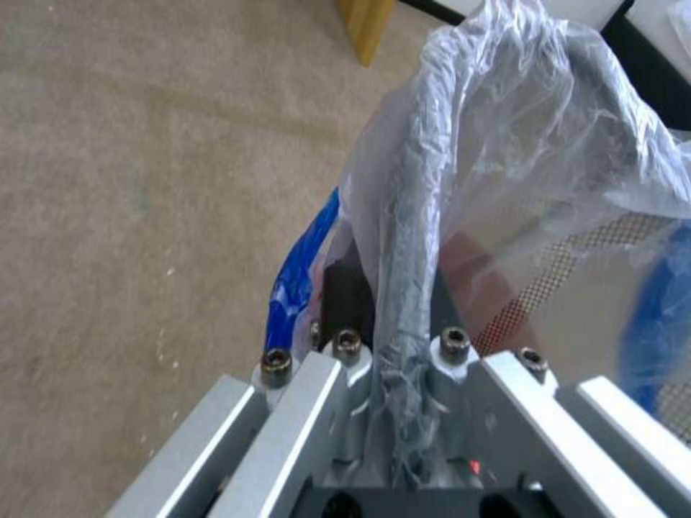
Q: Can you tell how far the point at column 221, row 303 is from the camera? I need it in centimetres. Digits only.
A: 53.7
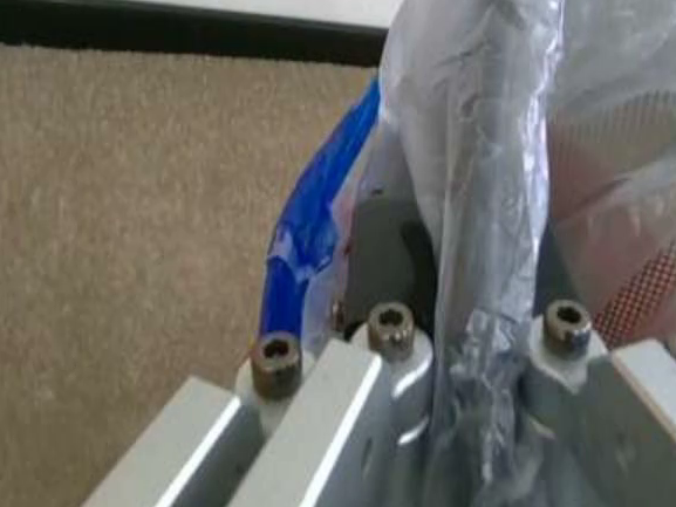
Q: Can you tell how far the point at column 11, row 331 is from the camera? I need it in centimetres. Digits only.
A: 48.7
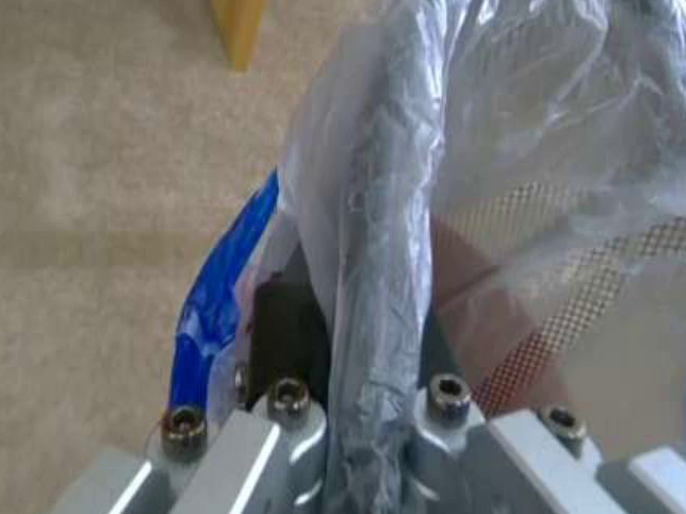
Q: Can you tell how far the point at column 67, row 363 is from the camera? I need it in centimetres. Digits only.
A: 48.1
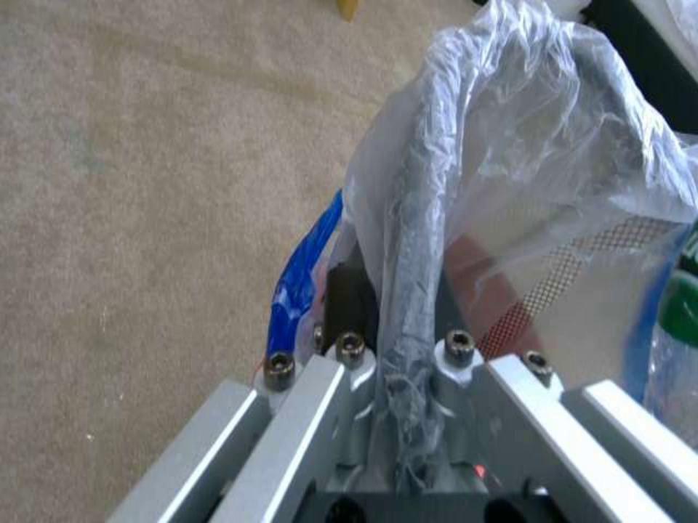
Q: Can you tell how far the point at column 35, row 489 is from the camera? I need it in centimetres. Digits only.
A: 33.9
